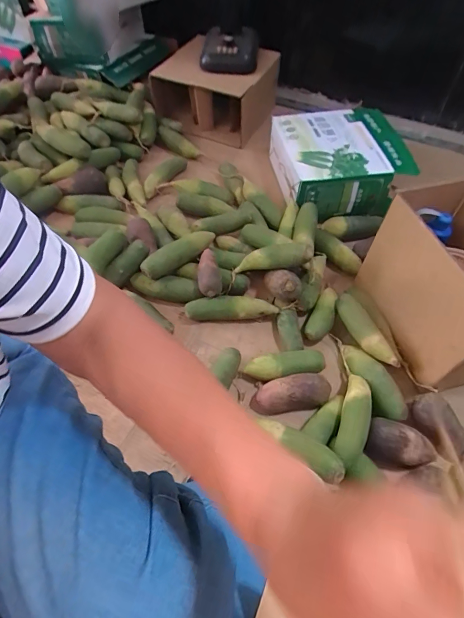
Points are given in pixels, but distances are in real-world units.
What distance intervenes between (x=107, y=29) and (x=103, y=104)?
1.039 feet

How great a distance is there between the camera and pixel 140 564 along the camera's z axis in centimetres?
21.8

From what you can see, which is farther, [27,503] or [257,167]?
[257,167]

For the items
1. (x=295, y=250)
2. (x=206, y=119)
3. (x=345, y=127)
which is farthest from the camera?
(x=206, y=119)

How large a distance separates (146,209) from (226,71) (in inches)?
23.36

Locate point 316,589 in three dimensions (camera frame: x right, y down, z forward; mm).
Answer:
(32, 107, 140)

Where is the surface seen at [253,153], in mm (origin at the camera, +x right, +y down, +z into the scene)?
(75, -539, 1280)

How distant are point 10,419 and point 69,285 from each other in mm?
157

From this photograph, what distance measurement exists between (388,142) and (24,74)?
130.3 cm

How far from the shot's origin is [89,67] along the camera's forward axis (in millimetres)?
1277

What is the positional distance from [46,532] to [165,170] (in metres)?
1.145

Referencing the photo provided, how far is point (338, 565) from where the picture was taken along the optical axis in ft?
0.438

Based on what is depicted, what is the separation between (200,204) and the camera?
105.4 centimetres

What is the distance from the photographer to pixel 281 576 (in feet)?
0.528

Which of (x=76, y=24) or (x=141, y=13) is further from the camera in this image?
(x=141, y=13)

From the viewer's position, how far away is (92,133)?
1128 mm

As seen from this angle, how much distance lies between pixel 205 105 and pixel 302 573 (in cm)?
135.2

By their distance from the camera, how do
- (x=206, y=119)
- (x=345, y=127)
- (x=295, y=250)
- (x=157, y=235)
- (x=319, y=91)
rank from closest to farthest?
1. (x=295, y=250)
2. (x=157, y=235)
3. (x=345, y=127)
4. (x=206, y=119)
5. (x=319, y=91)

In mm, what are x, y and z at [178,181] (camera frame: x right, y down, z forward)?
(-166, -392, 1131)

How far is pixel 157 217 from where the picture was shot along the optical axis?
3.343 feet

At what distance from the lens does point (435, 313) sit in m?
0.786

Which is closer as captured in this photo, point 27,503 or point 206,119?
point 27,503

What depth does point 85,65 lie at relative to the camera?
4.152 ft
